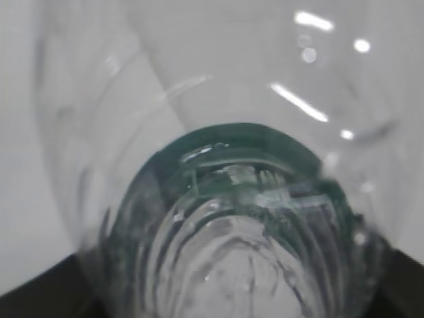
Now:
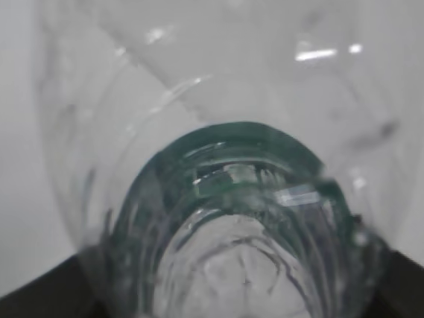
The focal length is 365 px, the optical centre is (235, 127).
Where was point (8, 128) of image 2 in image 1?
[1, 74]
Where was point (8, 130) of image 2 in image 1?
[1, 77]
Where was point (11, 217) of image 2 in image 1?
out of view
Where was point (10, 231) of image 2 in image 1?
out of view
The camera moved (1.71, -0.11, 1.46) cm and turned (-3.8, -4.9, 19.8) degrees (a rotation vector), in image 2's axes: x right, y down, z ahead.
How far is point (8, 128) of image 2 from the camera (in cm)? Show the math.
Same point in image 1: (1, 74)
Lens distortion: small
With the camera's turn undone = (1, 74) rotated by (3.8, 4.9, -19.8) degrees = (34, 127)
Shift in x = 34 - 8 = 26 px
Pixels from centre = 34 - 235 = -201 px
Depth = (focal length · move right - pixels from centre · move ahead) / shift = (365 · 1.71 - (-201) · 1.46) / 26 = (624.15 - (-293.46)) / 26 = 917.61 / 26 = 35.3 cm
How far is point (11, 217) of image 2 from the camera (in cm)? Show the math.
Same point in image 1: out of view, so can't triangulate
Depth ≈ 30.0 cm
